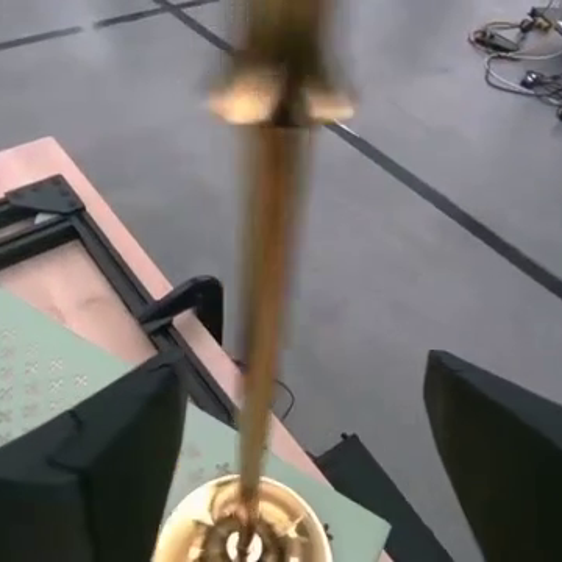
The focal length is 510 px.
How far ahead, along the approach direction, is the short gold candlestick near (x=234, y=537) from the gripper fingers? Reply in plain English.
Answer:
Ignoring sideways offset, the short gold candlestick near (x=234, y=537) is ahead of the fingertips along the gripper's pointing direction by 50 mm.
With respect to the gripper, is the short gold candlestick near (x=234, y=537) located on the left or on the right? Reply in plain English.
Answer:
For alignment with the short gold candlestick near (x=234, y=537), the direction of travel is left.
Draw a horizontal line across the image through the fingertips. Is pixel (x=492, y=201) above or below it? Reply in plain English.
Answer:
In the image, pixel (x=492, y=201) is above the fingertips.
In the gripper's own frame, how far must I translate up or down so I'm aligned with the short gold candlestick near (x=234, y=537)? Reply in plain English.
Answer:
For the arm to point straight at the short gold candlestick near (x=234, y=537), its up/down shift in the end effector's frame is 102 mm down.
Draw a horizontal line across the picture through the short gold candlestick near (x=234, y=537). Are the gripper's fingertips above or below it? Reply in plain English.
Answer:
In the picture, the gripper's fingertips are above the short gold candlestick near (x=234, y=537).
